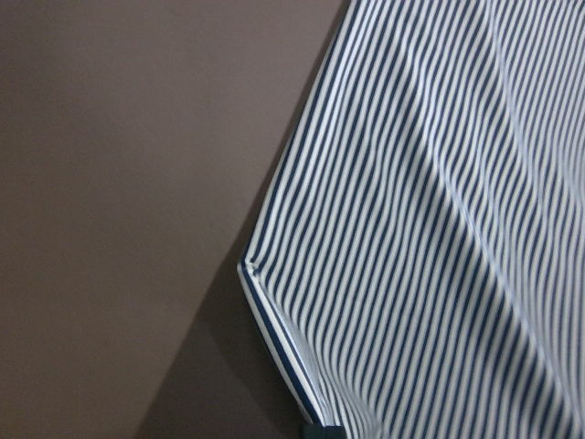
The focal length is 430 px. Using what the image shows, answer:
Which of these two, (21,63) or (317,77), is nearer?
(21,63)

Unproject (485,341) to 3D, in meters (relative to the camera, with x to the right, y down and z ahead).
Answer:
(0.125, 0.078, 0.275)

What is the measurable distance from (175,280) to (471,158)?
0.207 meters

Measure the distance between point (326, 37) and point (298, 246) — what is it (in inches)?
5.12

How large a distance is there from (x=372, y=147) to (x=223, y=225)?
0.103m

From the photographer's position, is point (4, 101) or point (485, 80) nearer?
point (4, 101)

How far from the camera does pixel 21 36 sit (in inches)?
8.28

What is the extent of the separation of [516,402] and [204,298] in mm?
212

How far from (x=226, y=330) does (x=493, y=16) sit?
0.923 feet

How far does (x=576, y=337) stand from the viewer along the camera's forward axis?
29.6 centimetres

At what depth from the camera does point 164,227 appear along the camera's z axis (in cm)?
22.8

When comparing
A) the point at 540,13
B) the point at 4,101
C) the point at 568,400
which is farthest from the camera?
the point at 540,13

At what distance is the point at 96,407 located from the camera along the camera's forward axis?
0.214 meters

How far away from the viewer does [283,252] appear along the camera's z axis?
0.241 metres

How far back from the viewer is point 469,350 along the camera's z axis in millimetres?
272

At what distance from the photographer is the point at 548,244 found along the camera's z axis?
0.980ft

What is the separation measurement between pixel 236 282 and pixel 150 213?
5.9 cm

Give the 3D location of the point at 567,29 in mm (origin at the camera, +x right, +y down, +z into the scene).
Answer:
(210, -147, 323)

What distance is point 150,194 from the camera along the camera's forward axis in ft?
0.743

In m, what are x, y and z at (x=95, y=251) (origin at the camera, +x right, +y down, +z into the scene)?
(-0.101, 0.015, 0.217)

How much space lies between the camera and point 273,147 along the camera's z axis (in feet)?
0.813

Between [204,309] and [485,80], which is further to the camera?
[485,80]

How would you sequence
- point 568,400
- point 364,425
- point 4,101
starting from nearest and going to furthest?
point 4,101
point 364,425
point 568,400
